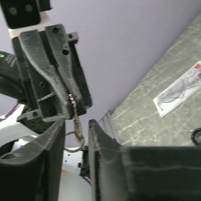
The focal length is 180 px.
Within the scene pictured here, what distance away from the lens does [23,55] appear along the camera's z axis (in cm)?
19.3

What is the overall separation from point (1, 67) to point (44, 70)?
0.131 metres

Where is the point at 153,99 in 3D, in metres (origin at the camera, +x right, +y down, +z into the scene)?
(0.174, -0.003, 0.616)

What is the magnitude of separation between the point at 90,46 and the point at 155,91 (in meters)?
0.275

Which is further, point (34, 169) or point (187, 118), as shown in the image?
point (187, 118)

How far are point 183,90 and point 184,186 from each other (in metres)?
0.547

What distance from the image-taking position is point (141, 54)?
69.4 centimetres

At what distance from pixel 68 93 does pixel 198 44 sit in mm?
554

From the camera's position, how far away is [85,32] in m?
0.623

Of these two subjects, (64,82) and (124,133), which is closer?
(64,82)

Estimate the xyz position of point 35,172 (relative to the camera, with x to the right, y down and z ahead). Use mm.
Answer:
(-22, 25, 60)

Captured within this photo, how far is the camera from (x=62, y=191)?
2.722 feet

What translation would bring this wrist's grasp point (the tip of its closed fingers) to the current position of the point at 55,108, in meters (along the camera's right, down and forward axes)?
(-0.030, -0.010, 0.043)

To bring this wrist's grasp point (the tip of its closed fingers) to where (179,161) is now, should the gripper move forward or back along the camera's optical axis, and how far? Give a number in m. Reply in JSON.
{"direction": "back", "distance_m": 0.114}

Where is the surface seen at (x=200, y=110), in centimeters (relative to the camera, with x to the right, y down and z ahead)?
(24.3, 2.5, 46.3)

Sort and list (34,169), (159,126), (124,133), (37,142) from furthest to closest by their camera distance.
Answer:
(124,133) → (159,126) → (37,142) → (34,169)

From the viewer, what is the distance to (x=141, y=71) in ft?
2.400

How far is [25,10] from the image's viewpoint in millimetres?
202

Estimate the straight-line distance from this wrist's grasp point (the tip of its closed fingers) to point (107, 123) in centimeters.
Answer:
63.4

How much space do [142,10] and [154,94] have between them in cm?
28.1

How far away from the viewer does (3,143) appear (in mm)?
415

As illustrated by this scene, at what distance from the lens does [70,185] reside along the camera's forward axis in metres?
0.798

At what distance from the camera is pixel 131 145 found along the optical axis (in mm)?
605

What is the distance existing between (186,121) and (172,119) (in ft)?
0.139

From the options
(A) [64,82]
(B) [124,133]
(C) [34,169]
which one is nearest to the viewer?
(C) [34,169]

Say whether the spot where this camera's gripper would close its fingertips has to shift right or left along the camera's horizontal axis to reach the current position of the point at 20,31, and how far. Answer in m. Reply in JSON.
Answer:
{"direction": "left", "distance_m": 0.076}

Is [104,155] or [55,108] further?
[55,108]
